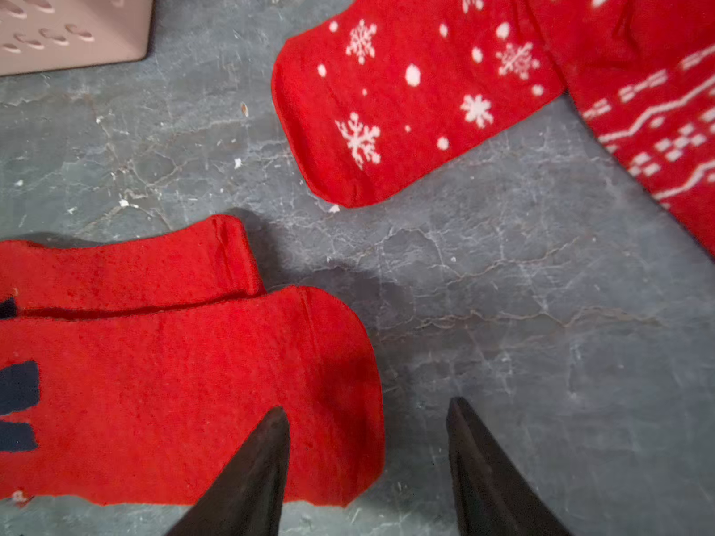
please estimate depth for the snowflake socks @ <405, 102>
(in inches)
~5.0in
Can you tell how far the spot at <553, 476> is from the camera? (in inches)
~4.3in
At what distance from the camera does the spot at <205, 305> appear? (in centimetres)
~13.1cm
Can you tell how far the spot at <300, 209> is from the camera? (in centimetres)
~13.7cm
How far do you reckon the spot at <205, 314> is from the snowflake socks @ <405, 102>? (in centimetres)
~12.0cm
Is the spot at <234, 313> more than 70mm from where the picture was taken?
yes
